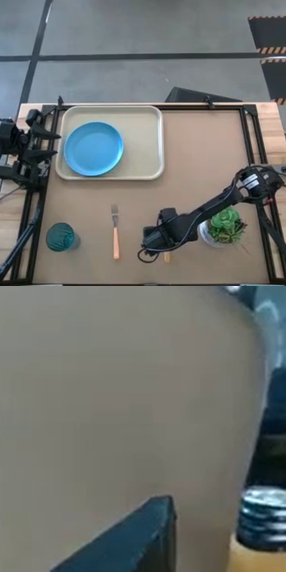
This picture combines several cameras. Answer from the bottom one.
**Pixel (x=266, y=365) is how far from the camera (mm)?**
107 millimetres.

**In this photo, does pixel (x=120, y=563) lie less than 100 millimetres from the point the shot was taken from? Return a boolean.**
True

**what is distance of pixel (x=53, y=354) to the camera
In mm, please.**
114 millimetres.

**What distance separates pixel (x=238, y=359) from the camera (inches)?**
4.2 inches.

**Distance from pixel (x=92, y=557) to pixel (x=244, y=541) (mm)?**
33 millimetres.

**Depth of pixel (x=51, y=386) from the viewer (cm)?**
11.6 centimetres.

